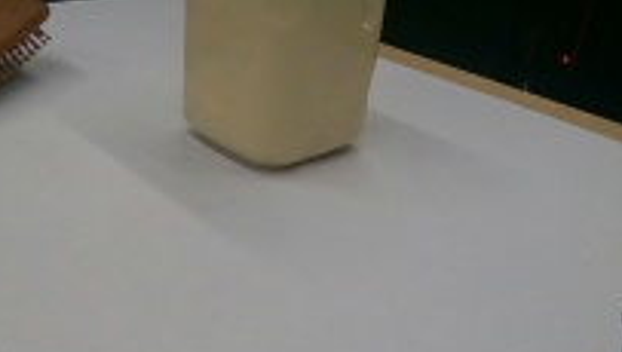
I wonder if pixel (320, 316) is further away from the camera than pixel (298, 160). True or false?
false
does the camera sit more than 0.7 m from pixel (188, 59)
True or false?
false
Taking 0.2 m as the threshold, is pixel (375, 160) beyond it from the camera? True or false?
true
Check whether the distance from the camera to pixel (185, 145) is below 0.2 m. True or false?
false
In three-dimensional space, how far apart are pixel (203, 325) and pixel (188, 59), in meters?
0.17 m
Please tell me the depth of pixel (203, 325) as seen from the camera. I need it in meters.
0.23 m
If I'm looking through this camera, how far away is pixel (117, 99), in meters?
0.41 m
